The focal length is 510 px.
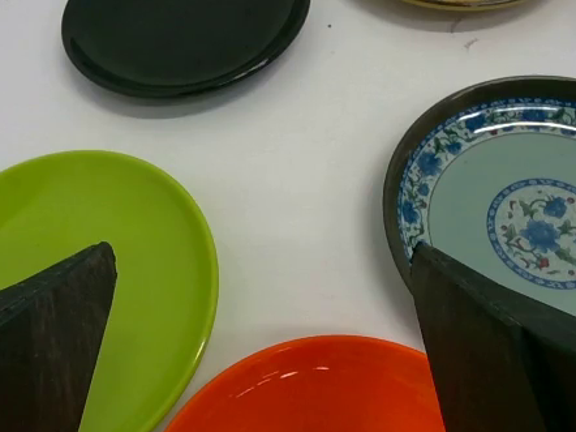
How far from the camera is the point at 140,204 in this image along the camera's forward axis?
246 millimetres

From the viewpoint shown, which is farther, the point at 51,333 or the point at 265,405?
the point at 265,405

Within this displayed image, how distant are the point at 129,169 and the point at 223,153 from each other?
4.8 centimetres

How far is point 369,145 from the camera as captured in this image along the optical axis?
0.26m

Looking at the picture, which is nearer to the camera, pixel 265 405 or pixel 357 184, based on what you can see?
pixel 265 405

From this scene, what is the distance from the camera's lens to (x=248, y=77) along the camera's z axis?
0.940 ft

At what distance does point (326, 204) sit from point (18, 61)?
217 mm

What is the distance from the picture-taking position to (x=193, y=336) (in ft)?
0.69

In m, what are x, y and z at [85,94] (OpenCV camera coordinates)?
(-0.118, -0.071, 0.293)

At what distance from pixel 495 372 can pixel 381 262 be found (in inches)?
5.27

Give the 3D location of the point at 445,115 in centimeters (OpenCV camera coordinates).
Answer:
(7.6, -4.9, 24.6)

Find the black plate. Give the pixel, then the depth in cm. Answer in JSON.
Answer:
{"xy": [188, 5], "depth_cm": 31.0}

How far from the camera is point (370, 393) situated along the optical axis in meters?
0.20

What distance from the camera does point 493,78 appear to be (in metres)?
0.27

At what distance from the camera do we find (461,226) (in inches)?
8.97

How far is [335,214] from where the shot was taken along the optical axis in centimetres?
24.1

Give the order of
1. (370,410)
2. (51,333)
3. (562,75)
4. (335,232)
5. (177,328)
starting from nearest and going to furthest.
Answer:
1. (51,333)
2. (370,410)
3. (177,328)
4. (335,232)
5. (562,75)

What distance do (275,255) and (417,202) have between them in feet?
0.23
